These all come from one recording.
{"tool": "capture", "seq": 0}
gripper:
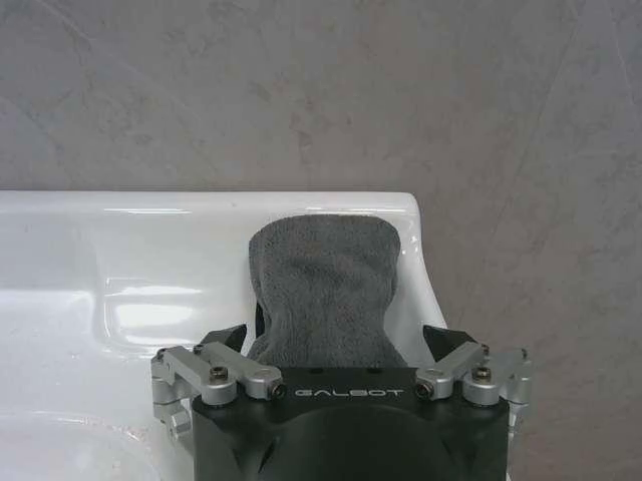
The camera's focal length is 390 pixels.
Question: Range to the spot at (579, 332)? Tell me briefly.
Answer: Maybe 39.6 cm.

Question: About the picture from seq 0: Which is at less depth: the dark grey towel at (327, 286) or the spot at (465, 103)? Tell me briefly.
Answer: That's the dark grey towel at (327, 286).

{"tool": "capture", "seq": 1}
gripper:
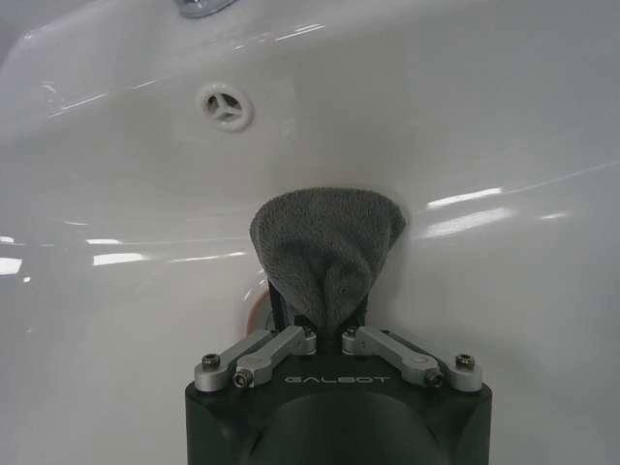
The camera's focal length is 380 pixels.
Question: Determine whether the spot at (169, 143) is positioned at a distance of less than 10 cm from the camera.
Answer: no

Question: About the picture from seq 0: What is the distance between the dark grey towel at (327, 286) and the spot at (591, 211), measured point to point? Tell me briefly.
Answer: 23.8 cm or so.

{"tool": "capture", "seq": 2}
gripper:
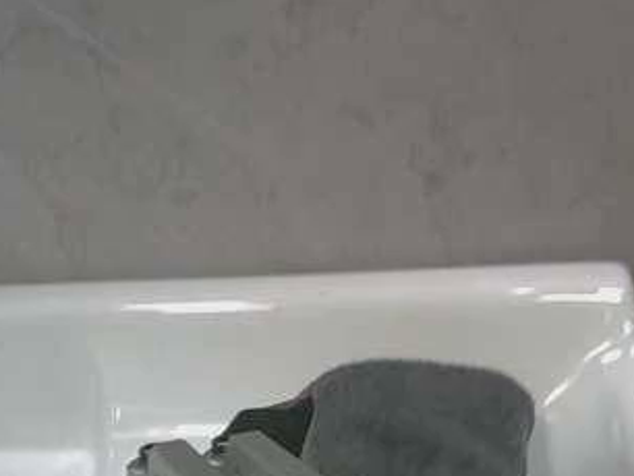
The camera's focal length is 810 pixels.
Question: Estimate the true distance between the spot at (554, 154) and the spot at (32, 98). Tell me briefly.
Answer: That's roughly 20.6 cm.

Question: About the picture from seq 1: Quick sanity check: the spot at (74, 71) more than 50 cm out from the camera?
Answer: no

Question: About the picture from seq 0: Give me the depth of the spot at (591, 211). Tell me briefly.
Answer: Roughly 30.2 cm.

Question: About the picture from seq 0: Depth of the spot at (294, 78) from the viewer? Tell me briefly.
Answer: Depth: 22.5 cm.

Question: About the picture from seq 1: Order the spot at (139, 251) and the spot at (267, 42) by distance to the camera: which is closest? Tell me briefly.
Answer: The spot at (267, 42) is in front.

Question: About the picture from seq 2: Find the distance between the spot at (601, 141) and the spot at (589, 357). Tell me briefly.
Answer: roughly 8.6 cm

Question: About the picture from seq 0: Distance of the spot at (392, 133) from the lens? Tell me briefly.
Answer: 25.1 cm, roughly.

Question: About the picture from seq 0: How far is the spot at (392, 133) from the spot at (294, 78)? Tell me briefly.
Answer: Best guess: 7.1 cm.

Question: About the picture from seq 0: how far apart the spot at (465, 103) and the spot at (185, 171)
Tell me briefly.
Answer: The distance is about 18.5 cm.

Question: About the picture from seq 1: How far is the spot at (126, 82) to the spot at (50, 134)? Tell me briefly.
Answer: ~6.5 cm

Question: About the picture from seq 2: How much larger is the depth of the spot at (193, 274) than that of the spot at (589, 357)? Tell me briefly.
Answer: 5.5 cm more distance.

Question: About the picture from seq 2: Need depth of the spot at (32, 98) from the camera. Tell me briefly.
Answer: Close to 33.3 cm.

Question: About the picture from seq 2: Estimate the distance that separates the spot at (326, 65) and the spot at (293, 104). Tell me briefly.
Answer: I'd say 2.1 cm.

